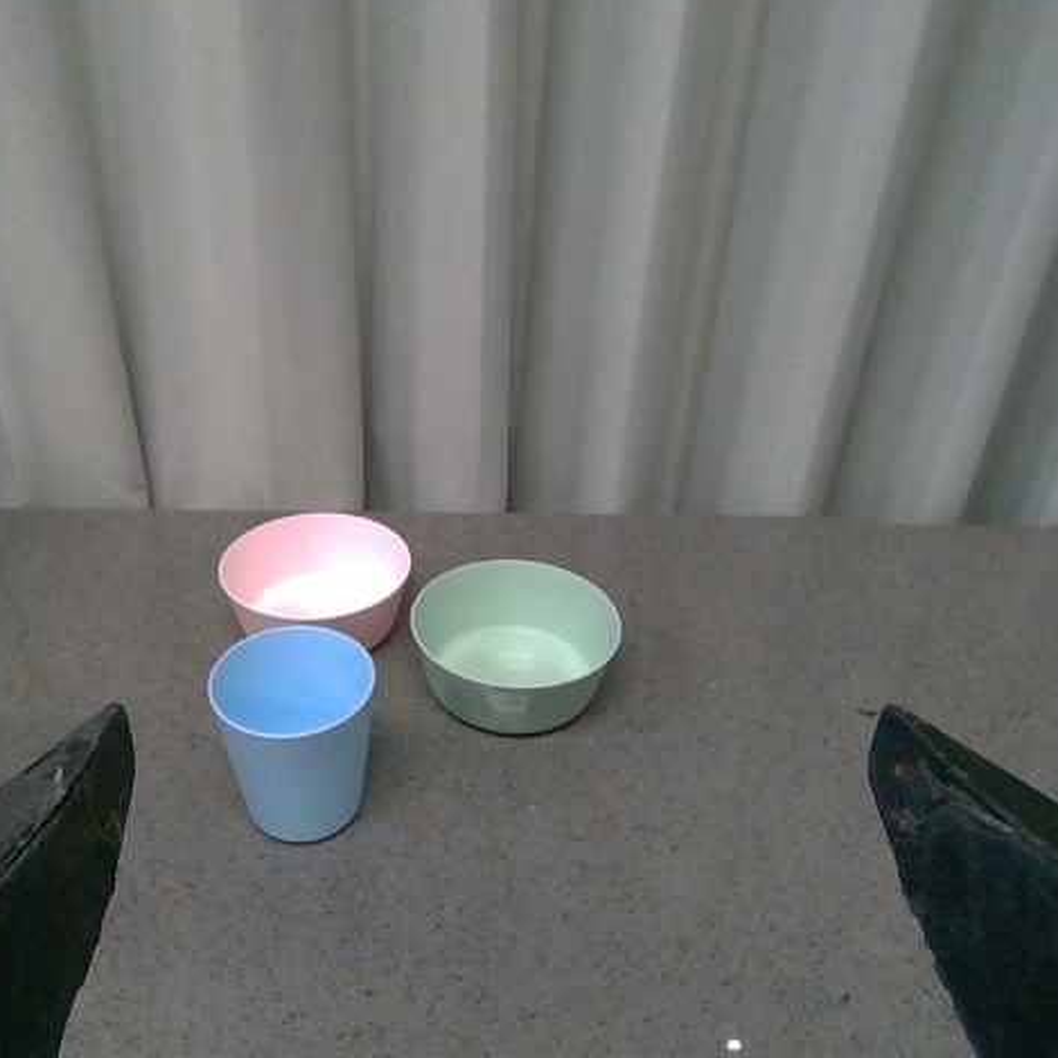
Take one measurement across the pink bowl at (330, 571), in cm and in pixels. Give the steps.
Real size: about 11.7 cm
Edge pixels: (219, 564), (403, 585)
Size in the image = sqrt((403 - 219)^2 + (585 - 564)^2) = 185 px
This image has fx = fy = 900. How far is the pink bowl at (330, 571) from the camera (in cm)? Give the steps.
Depth = focal length * real size / size in the image = 900 * 11.7 / 185 = 56.9 cm
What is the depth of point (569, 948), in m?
0.38
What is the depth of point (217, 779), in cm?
46.8
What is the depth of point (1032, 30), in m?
0.55
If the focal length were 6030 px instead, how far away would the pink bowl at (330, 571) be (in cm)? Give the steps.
Depth = focal length * real size / size in the image = 6030 * 11.7 / 185 = 381.4 cm
